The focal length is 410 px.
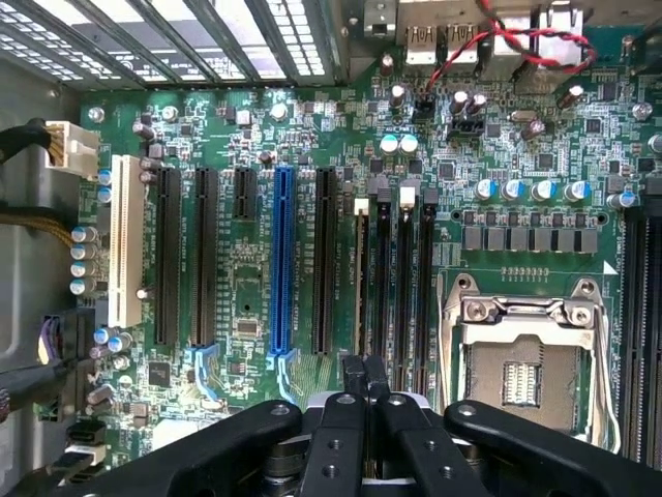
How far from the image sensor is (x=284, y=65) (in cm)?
18.2

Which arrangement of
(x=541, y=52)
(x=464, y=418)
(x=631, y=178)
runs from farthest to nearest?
(x=631, y=178), (x=541, y=52), (x=464, y=418)

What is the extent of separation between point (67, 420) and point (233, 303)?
4.33 inches

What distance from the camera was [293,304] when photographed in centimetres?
20.6

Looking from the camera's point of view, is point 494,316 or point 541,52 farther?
point 494,316

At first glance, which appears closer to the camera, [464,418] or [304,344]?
[464,418]

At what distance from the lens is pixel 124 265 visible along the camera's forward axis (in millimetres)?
200

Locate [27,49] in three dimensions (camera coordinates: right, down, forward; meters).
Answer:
(-0.129, -0.087, 0.172)

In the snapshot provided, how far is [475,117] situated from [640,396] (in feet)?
0.495

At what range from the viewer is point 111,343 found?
207mm

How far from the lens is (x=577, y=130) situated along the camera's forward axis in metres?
0.190

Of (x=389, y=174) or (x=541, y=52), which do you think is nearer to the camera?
(x=541, y=52)

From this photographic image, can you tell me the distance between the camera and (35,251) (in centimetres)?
19.9

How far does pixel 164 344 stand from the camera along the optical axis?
20.4 cm

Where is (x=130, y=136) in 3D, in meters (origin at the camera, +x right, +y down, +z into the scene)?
(-0.106, -0.062, 0.214)

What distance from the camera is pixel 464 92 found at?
0.184 metres

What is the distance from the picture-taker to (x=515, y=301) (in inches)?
7.47

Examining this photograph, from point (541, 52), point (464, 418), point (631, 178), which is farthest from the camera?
point (631, 178)

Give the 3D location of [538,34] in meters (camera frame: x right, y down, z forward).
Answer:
(0.083, -0.087, 0.161)

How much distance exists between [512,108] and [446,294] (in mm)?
94

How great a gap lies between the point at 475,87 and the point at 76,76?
19.5 centimetres

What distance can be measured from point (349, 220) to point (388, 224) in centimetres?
2.0

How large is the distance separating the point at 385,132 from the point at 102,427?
8.39 inches
